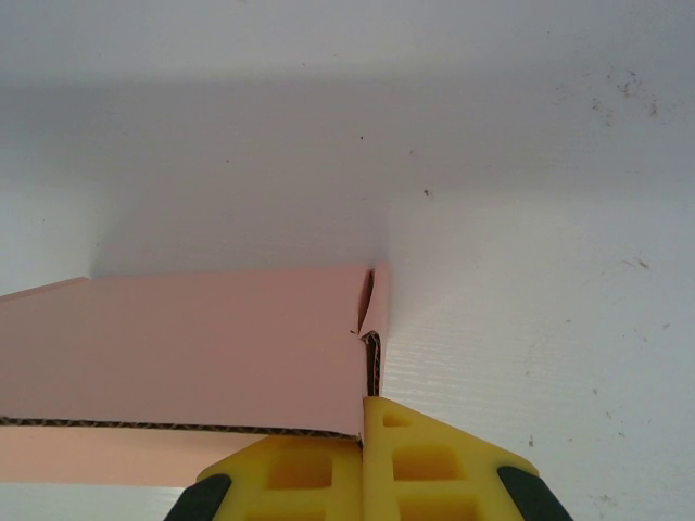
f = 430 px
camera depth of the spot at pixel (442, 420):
19.9 cm
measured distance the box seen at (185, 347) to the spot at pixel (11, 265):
16.1 cm
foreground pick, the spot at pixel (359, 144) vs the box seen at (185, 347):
The box seen at (185, 347)
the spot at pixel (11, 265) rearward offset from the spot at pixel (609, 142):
3.4 cm
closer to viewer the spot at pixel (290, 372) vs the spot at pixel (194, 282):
The spot at pixel (290, 372)
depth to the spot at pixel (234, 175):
20.8 cm
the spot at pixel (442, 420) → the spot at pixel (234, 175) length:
15.5 cm
